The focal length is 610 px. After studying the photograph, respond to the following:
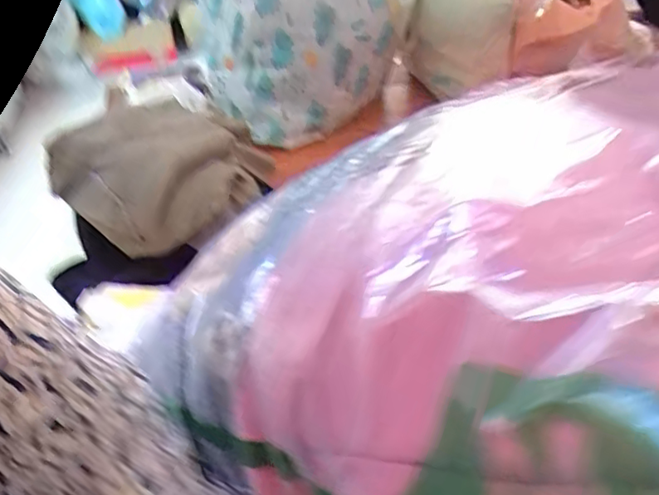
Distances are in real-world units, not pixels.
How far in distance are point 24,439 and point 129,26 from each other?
2648 millimetres

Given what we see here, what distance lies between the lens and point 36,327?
0.913 ft

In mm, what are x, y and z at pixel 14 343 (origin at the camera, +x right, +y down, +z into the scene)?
(-137, 42, 266)

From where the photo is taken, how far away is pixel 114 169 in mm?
933

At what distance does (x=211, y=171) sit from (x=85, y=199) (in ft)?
0.644

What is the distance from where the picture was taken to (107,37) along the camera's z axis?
2.624 meters

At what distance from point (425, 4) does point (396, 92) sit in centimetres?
24.7

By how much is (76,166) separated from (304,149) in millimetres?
499

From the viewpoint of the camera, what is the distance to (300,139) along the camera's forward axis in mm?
1289

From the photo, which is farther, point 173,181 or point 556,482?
point 173,181

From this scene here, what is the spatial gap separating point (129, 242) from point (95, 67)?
208.3 cm

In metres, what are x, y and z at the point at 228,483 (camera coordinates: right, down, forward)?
(-0.048, 0.113, 0.293)

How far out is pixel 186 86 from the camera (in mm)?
1340

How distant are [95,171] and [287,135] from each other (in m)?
0.473

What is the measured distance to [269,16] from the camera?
1203 millimetres

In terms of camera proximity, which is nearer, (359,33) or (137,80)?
(359,33)

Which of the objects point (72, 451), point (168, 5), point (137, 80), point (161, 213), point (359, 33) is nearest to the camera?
point (72, 451)

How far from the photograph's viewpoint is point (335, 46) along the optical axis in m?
1.237

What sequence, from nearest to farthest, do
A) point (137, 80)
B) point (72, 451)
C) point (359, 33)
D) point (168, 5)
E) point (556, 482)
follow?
1. point (556, 482)
2. point (72, 451)
3. point (359, 33)
4. point (137, 80)
5. point (168, 5)

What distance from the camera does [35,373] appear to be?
0.272 metres

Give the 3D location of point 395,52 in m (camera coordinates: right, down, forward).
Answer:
(0.153, -0.450, 1.416)

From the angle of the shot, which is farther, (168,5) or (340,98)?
(168,5)

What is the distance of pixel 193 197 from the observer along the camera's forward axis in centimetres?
90.0
